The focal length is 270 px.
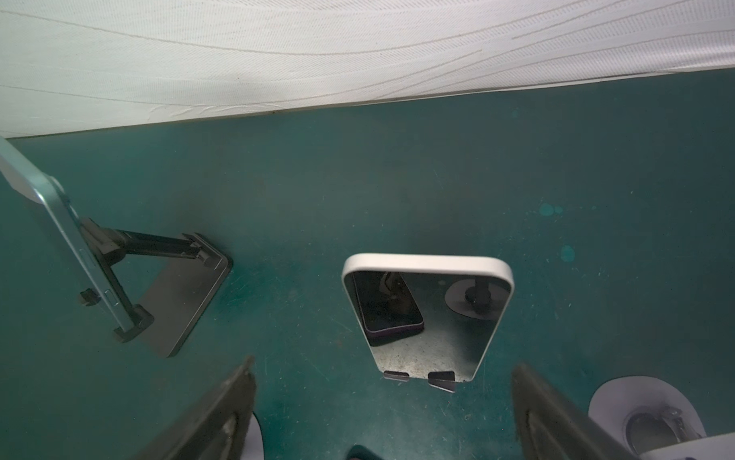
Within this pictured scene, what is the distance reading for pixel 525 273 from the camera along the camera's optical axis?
0.252m

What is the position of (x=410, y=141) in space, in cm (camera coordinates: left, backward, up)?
(-5.1, -30.9, 9.5)

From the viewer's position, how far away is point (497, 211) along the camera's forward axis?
0.888 ft

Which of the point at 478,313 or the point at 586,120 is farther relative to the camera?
the point at 586,120

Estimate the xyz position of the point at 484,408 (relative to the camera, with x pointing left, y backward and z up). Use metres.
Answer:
(-0.103, -0.234, -0.146)

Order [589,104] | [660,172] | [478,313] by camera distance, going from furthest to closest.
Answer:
[589,104]
[660,172]
[478,313]

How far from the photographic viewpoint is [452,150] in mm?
296

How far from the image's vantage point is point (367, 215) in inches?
11.75

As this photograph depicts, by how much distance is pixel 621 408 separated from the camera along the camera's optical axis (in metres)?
0.212

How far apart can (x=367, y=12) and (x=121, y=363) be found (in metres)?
0.423

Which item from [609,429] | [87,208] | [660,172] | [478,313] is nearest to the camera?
[478,313]

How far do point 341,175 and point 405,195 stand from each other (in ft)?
0.258

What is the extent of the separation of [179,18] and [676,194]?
49.1 cm

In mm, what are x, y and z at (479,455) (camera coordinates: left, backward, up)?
(-95, -227, -178)

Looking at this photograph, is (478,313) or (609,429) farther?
(609,429)

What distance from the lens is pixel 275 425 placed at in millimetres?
268

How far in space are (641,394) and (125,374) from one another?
0.495 meters

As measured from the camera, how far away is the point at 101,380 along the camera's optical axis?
31.6 centimetres

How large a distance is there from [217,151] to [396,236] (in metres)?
0.259

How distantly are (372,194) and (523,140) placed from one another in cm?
17.2

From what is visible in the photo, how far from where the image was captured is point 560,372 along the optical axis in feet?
0.749

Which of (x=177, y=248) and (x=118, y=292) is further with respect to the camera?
(x=177, y=248)

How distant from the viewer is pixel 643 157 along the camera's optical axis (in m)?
0.253
